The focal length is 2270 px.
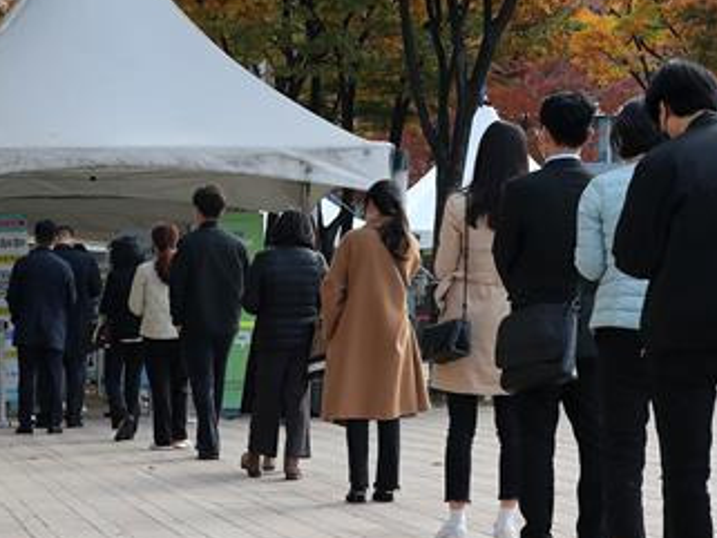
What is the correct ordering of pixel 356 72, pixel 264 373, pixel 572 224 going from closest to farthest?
pixel 572 224
pixel 264 373
pixel 356 72

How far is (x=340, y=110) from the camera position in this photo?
1280 inches

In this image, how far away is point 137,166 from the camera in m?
20.4

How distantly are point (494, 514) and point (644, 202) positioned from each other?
4.85 metres

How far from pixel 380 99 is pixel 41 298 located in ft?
49.1

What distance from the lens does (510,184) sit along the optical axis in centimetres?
918

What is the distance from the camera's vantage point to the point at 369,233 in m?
12.3

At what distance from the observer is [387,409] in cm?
1226

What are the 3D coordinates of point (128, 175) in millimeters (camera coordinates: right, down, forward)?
(-2328, -952, 23136)

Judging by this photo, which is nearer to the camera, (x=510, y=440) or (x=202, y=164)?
(x=510, y=440)

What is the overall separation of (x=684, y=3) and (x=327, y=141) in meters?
13.9

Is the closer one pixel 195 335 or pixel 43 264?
pixel 195 335

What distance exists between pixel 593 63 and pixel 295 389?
23.1m

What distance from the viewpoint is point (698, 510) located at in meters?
7.29

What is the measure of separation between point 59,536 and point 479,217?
268cm

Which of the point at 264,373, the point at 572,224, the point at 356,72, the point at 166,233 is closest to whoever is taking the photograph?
the point at 572,224

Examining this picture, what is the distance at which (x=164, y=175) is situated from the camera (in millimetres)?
22879

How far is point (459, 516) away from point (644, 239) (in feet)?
11.4

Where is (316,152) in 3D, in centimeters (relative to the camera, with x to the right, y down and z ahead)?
(-38, -105, 2061)

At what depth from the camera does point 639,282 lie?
8065 mm

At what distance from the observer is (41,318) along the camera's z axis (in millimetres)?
19842

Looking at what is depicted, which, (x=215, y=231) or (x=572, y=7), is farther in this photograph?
(x=572, y=7)

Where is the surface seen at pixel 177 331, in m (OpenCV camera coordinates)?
(-1.39, 0.48, 17.57)
